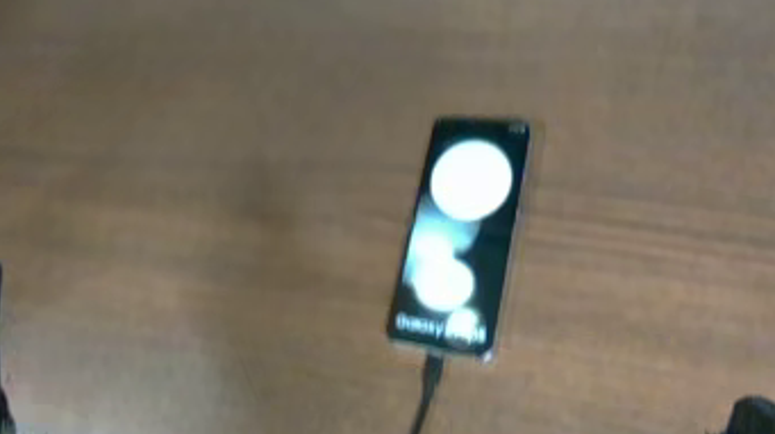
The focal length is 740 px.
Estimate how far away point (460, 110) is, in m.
0.547
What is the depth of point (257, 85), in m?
0.624
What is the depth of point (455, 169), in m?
0.522
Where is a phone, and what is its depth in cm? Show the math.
Location: (467, 201)
Endpoints: (438, 350), (479, 119)
Span in the image = sqrt((479 - 438)^2 + (350 - 119)^2) = 235 px
Real span ≈ 16.5 cm
Distance from the camera = focal length * real span / span in the image = 740 * 16.5 / 235 = 52.0 cm
